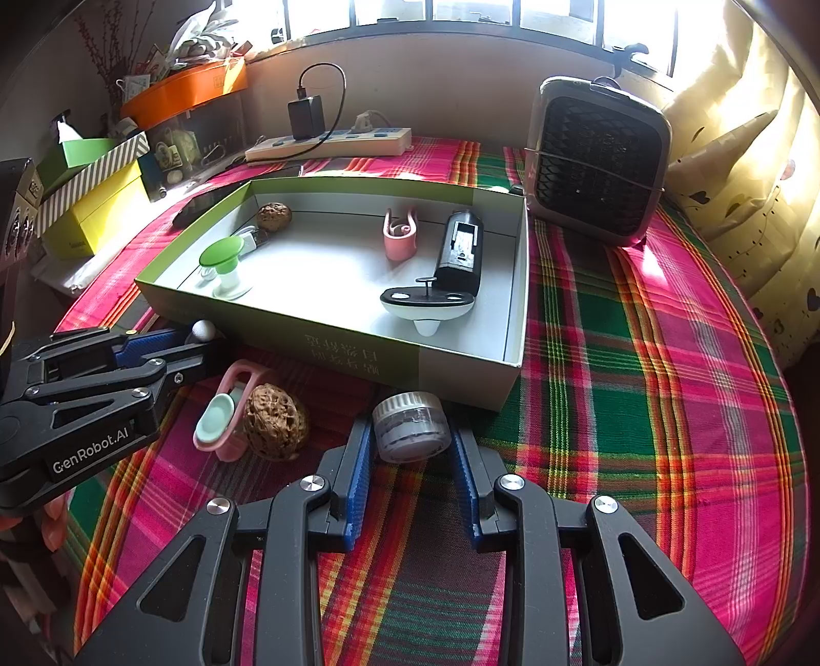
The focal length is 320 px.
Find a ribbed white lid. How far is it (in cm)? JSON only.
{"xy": [408, 402], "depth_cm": 10.9}
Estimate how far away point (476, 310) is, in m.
0.170
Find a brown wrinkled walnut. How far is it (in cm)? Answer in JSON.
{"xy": [274, 422], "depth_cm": 10.6}
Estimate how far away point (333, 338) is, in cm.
12.4
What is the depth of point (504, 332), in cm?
16.0
